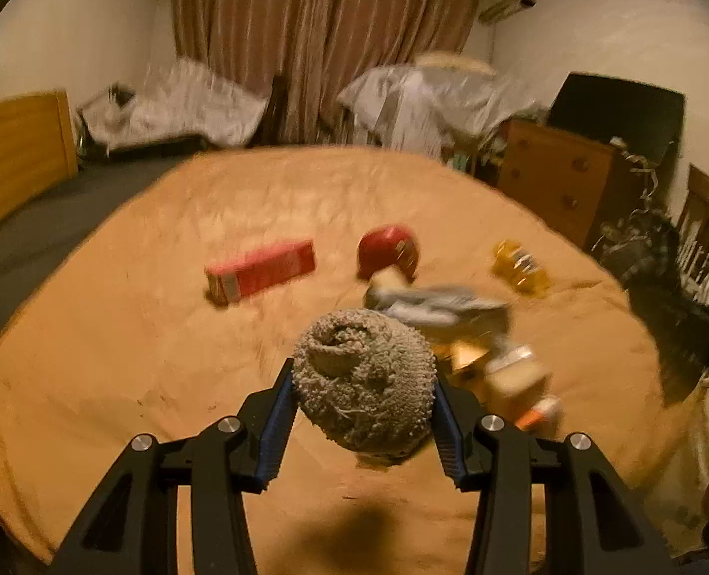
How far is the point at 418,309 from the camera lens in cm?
27.0

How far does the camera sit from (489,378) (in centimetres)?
20.3

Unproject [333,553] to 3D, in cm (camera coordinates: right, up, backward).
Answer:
(-1.5, -16.8, -13.8)

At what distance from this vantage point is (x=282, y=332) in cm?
30.8

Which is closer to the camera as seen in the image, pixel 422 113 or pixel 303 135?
pixel 422 113

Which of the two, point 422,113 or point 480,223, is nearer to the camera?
point 480,223

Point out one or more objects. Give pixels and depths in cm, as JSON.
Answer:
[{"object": "yellow wrapper", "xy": [522, 267], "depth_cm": 38.6}, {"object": "tan bed cover", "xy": [135, 312], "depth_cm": 31.2}, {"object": "red round packet", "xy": [389, 252], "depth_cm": 36.0}, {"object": "grey rolled-up sock ball", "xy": [364, 377], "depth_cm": 9.6}, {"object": "red box", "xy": [260, 272], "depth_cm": 35.1}]

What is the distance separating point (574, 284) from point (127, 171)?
159.1 centimetres

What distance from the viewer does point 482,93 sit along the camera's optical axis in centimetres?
170.2

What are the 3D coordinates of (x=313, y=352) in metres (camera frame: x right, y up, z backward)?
(-0.014, -0.023, -0.105)

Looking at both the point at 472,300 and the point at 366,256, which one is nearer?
the point at 472,300

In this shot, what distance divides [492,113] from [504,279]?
187.9 cm

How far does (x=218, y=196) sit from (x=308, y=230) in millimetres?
332

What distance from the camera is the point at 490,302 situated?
251mm

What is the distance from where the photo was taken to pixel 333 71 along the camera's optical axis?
2045 millimetres

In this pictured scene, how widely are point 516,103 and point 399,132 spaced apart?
35.30 inches

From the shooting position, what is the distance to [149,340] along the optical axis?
0.278 meters

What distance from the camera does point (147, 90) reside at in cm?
145.7
